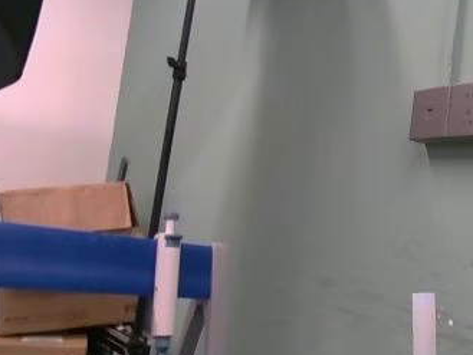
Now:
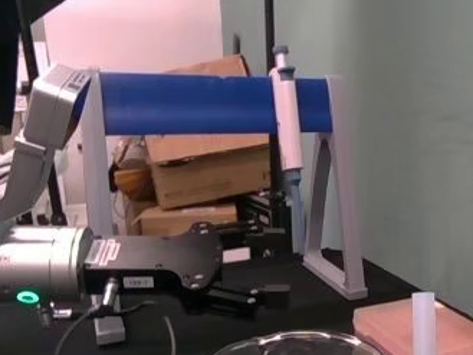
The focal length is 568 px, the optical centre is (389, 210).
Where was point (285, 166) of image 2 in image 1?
[155, 331]
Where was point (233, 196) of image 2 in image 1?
[87, 327]
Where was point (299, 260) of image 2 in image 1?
out of view
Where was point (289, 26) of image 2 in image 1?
[183, 167]
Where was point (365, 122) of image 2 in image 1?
[244, 272]
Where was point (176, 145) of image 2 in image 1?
hidden
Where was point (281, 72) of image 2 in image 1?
[167, 238]
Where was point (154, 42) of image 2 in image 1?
[33, 152]
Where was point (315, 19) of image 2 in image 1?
[210, 163]
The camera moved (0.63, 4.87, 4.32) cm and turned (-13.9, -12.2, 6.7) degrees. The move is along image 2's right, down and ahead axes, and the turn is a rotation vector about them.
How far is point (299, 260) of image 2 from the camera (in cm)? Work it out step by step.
Match in image 1: out of view, so can't triangulate
Estimated depth ≈ 84.8 cm
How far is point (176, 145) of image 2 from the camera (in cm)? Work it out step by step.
Match in image 1: hidden, so can't triangulate
Estimated depth ≈ 178.7 cm
